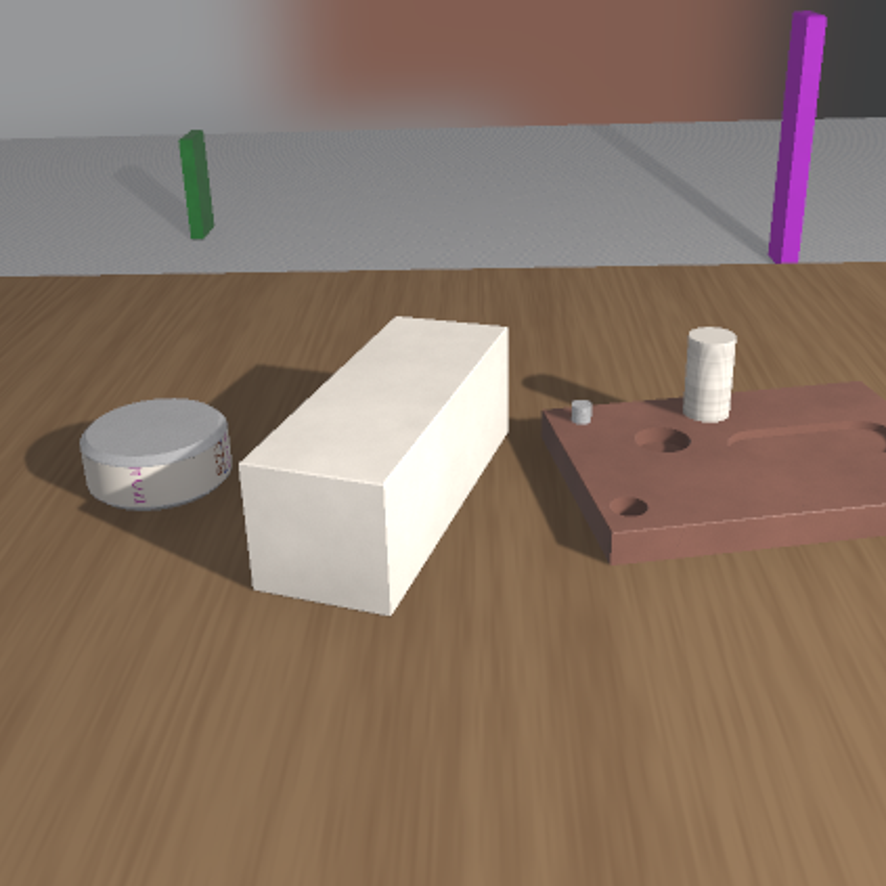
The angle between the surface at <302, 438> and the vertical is 90 degrees.
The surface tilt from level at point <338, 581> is 90 degrees.
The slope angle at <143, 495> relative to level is 90 degrees.
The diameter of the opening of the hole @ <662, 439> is 0.033 m.
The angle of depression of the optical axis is 27 degrees.
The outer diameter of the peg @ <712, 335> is 0.028 m.
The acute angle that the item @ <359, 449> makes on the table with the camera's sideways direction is 71 degrees.
